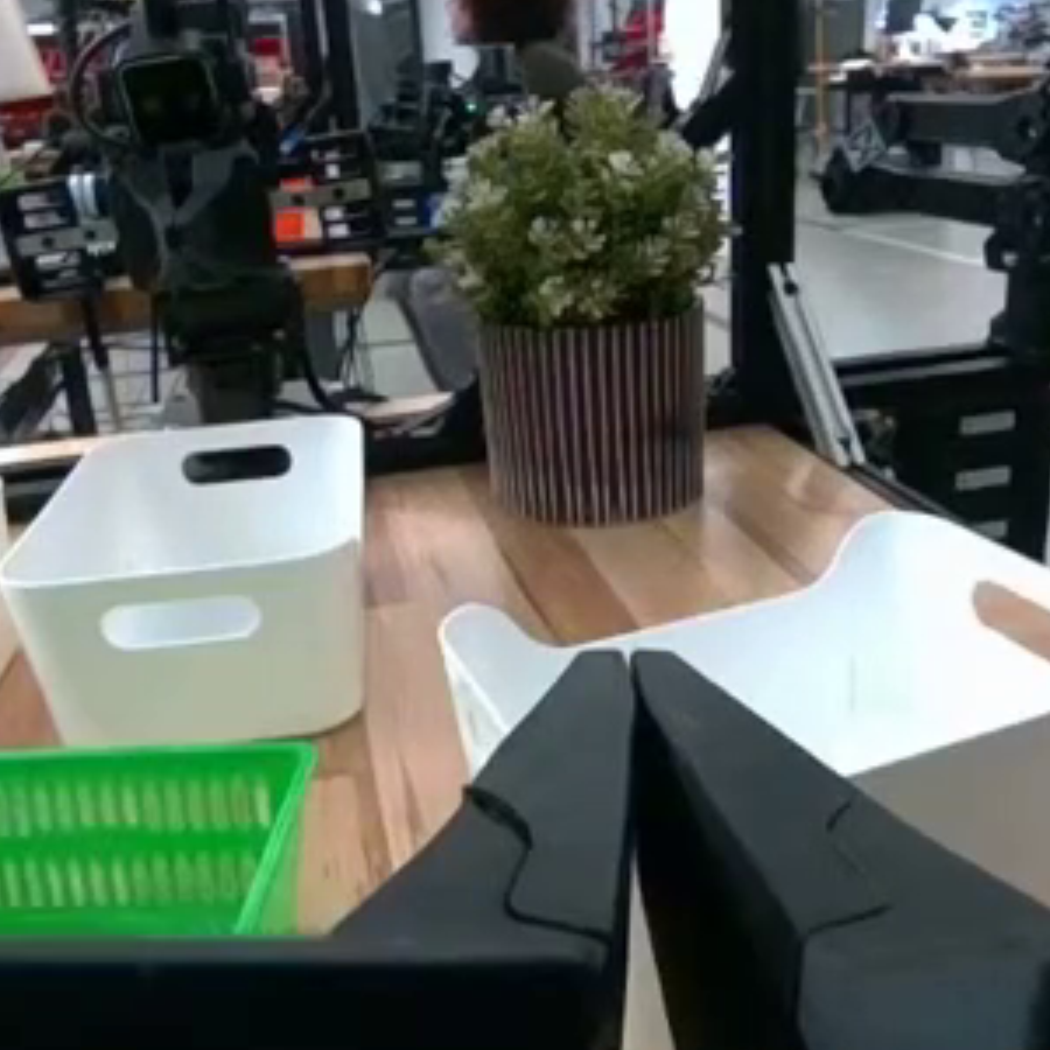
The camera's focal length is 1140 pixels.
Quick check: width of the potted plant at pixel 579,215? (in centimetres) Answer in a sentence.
The width of the potted plant at pixel 579,215 is 13.3 centimetres.
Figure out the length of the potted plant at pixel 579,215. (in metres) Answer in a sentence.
The real-world length of the potted plant at pixel 579,215 comes to approximately 0.241 metres.
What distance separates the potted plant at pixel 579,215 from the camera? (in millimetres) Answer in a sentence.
The range from the camera to the potted plant at pixel 579,215 is 600 millimetres.
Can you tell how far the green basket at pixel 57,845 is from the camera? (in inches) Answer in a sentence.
The z-distance from the camera to the green basket at pixel 57,845 is 14.8 inches.
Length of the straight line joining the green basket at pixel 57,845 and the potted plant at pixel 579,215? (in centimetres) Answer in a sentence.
Going straight from the green basket at pixel 57,845 to the potted plant at pixel 579,215 covers 39.4 centimetres.
